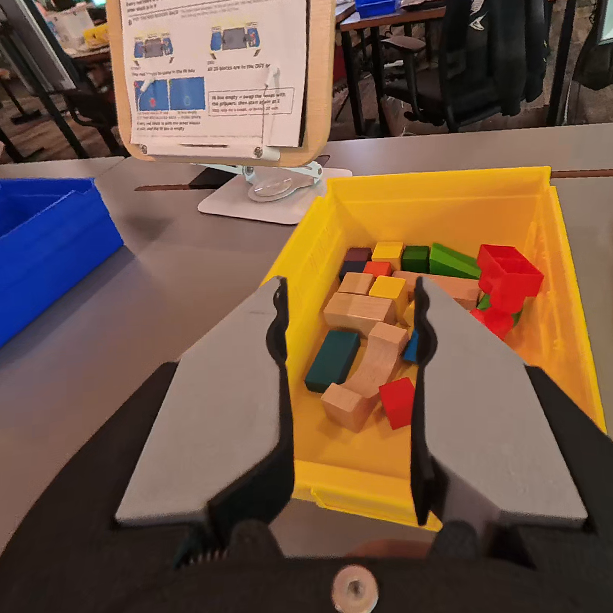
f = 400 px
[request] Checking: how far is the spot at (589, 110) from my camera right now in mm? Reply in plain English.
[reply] About 2324 millimeters.
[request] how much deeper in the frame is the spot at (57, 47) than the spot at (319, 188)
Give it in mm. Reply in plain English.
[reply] Depth difference is 450 millimeters.
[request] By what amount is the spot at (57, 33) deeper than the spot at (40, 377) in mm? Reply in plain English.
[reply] Estimated 2660 millimeters.
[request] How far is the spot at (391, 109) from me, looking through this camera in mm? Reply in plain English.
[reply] Approximately 2615 millimeters.
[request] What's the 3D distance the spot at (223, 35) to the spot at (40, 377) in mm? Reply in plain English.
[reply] roughly 434 millimeters
